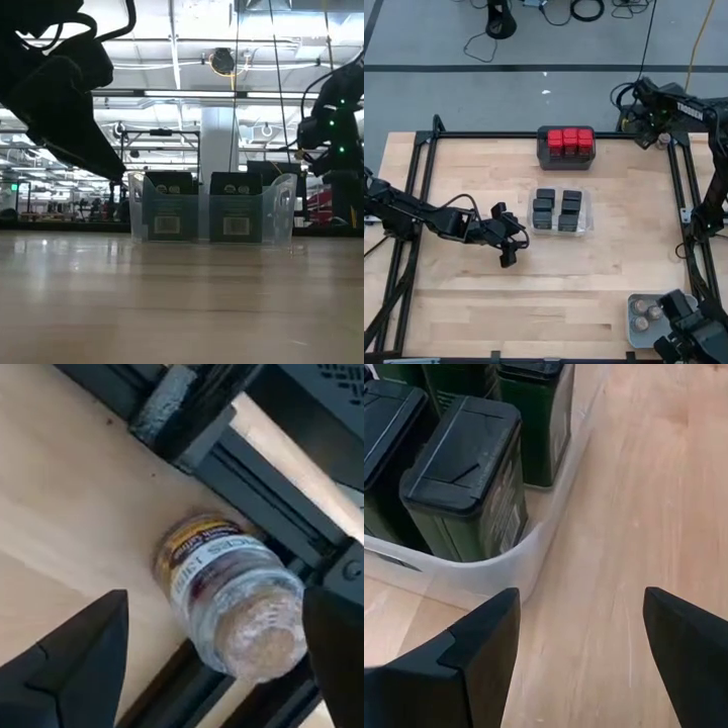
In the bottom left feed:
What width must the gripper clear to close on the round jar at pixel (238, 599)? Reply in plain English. Around 1.6 in, I'd say.
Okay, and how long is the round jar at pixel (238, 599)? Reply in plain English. Around 2.6 in long.
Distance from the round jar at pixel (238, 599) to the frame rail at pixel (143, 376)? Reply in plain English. The distance is about 2.8 in.
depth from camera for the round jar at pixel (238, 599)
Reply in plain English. 5.0 in, roughly.
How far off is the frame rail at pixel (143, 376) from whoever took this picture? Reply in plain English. Its depth is about 4.8 in.
